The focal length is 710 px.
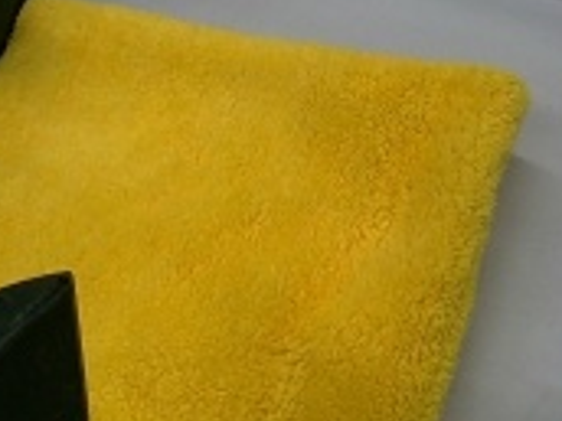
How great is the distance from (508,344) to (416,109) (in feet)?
0.177

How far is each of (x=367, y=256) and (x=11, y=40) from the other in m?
0.120

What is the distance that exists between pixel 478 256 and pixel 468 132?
0.028 metres

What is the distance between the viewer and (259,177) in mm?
162

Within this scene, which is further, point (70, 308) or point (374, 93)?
point (374, 93)

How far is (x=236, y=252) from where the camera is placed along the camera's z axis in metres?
0.152

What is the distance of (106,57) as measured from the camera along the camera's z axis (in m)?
0.190

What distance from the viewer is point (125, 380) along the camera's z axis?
13.8cm

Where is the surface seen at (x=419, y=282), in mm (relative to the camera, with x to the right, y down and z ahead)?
(27, 14, 135)

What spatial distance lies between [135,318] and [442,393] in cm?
6.4

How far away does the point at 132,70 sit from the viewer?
0.187 meters

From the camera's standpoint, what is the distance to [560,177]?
0.515ft

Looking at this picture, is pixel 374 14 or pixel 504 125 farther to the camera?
pixel 374 14

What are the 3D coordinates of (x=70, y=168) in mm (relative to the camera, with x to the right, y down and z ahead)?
(-51, -10, 177)

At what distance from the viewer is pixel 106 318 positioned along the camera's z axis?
0.489 ft

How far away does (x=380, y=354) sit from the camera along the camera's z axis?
129mm

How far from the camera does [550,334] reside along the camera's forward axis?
135 mm

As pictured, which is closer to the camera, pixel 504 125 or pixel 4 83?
pixel 504 125

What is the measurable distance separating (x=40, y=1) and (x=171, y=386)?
121 millimetres

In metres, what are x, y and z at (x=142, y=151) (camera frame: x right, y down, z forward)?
(-0.033, -0.014, 0.175)

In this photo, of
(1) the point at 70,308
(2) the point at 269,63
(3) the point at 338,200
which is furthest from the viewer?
(2) the point at 269,63

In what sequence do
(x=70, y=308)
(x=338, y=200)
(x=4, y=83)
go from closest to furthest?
(x=70, y=308) < (x=338, y=200) < (x=4, y=83)

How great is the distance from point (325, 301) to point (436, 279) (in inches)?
0.87
